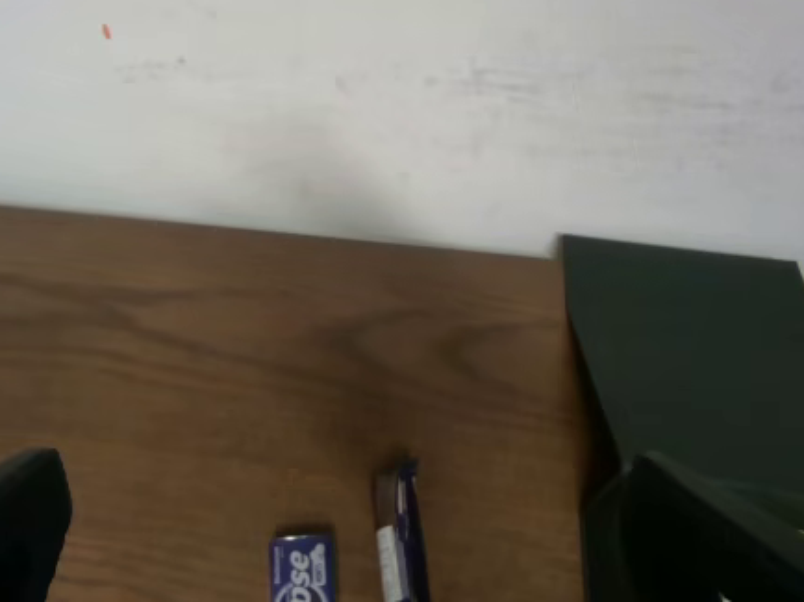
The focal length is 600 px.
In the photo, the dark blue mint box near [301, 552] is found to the left of the gripper.
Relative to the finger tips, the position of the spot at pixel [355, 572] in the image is lower.
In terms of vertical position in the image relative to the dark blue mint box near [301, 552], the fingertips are further up.
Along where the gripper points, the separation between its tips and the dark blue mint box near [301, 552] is 18.0cm.
